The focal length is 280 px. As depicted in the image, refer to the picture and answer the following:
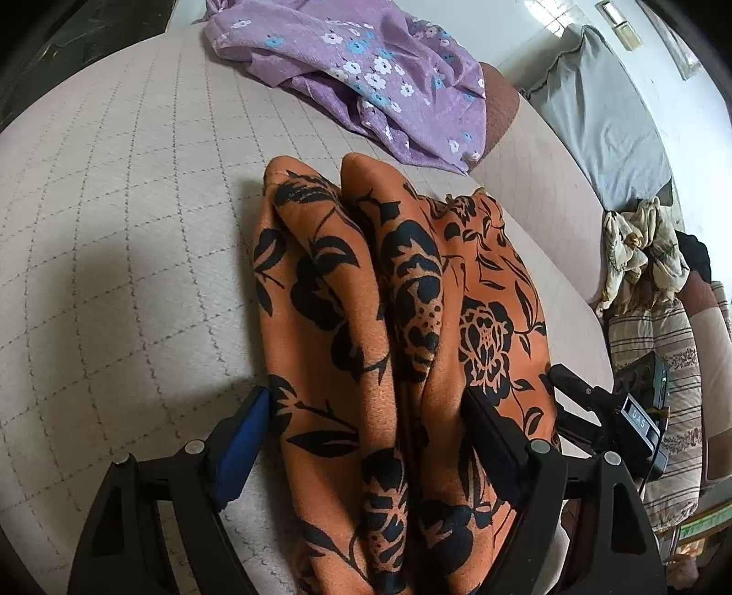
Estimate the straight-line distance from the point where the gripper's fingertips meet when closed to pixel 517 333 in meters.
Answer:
0.111

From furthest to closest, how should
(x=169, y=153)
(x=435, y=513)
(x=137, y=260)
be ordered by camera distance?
(x=169, y=153) > (x=137, y=260) > (x=435, y=513)

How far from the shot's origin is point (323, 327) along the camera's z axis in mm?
120

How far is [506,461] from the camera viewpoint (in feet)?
0.225

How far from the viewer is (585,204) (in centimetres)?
49.0

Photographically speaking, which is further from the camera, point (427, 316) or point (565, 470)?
point (427, 316)

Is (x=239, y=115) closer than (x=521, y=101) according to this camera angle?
Yes

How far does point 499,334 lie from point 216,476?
156mm

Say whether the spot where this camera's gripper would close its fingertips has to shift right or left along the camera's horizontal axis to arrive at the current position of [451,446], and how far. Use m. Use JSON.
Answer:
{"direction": "right", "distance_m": 0.033}

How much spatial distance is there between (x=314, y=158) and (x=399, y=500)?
24.4cm

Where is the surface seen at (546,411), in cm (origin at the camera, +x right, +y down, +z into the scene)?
(12.9, 6.9, 16.2)

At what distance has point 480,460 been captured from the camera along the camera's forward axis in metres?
0.084

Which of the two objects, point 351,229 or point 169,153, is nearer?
point 351,229

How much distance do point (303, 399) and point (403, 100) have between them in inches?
13.07

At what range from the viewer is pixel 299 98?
0.796ft

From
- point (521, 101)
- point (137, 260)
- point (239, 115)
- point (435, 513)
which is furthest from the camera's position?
point (521, 101)

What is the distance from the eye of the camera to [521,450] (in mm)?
68

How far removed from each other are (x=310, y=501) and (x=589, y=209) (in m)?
0.785

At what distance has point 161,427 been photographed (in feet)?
0.288

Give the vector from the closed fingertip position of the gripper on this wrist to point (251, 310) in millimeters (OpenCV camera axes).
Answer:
(-57, -37, 3)

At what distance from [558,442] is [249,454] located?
0.768 ft

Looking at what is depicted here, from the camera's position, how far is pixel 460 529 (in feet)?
0.254

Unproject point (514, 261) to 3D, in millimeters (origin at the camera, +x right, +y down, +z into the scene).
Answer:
(131, -46, 218)

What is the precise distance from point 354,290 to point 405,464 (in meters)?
0.069

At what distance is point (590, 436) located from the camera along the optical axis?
201mm

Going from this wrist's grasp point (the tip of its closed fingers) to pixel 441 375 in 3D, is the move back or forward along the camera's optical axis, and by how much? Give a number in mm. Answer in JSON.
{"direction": "back", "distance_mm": 30}

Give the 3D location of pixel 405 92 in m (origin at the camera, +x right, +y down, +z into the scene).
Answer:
(0.048, -0.265, 0.257)
